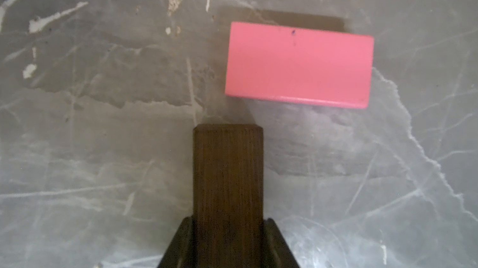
Based on the photo, the length of the pink block at x=289, y=64 is estimated at 5.9cm.
